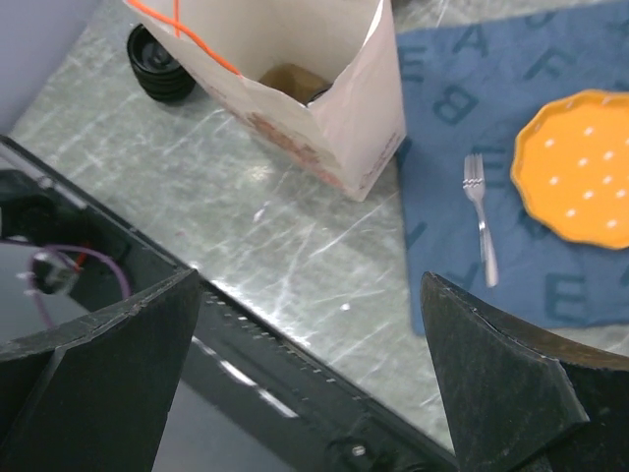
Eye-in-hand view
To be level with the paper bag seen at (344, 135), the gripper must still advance twenty-one centimetres.
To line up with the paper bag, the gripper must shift right.
